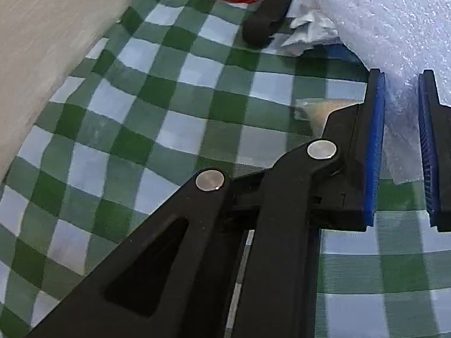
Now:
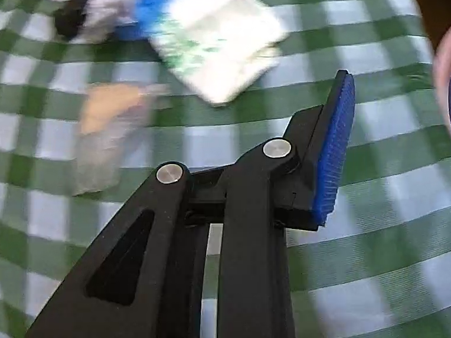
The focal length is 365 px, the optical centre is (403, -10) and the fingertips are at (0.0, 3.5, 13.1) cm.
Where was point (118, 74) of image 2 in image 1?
[327, 91]
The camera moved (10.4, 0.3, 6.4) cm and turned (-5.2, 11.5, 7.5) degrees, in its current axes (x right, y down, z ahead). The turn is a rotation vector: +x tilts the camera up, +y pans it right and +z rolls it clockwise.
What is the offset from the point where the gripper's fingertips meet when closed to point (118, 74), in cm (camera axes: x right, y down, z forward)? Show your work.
Same point in image 1: (327, 91)
Lens distortion: too large to triangulate
Depth by eye ~ 20.2 cm
Right of the camera ~ -21.0 cm
Down from the camera ~ 6.2 cm
Offset = (right, down, depth) - fingertips = (-21.0, 6.2, 20.2) - (0.0, 3.5, 13.1) = (-21.0, 2.7, 7.1) cm
Between the fingers? no
